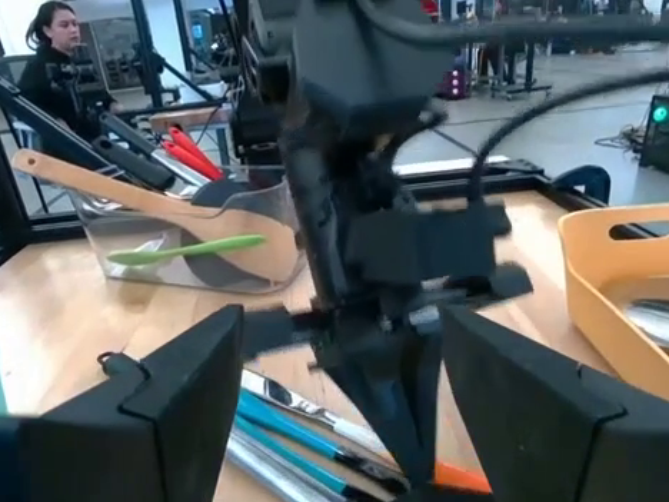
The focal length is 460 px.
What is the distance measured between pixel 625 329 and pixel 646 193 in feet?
10.38

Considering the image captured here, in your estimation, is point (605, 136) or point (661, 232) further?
point (605, 136)

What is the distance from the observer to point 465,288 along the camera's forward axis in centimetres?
25.7

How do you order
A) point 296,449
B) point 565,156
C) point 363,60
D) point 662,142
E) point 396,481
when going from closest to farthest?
point 363,60 → point 396,481 → point 296,449 → point 662,142 → point 565,156

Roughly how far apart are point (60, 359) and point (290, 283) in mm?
210

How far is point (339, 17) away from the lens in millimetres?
186

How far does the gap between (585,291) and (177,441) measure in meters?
0.32

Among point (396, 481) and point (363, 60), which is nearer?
point (363, 60)

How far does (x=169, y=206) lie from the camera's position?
440 mm

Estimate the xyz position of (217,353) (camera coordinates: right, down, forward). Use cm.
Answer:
(-2.1, 1.8, 8.1)

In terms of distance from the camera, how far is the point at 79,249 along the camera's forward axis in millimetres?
587

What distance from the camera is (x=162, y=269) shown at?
0.47 meters

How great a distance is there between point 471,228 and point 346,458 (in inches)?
5.94

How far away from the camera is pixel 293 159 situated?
0.811ft

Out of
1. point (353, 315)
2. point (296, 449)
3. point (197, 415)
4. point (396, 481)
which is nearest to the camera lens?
point (197, 415)

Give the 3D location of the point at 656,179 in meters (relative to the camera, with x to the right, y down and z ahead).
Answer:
(2.082, -0.464, 3.119)

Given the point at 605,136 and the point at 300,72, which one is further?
the point at 605,136

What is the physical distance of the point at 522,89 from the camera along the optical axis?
566.2 cm

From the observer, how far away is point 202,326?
89 millimetres

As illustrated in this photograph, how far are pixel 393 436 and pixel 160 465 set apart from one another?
19.1 centimetres

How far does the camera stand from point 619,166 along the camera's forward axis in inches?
134.29

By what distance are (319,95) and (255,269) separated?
273mm

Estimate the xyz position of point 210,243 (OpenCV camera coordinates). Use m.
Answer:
(-0.118, -0.007, 0.435)
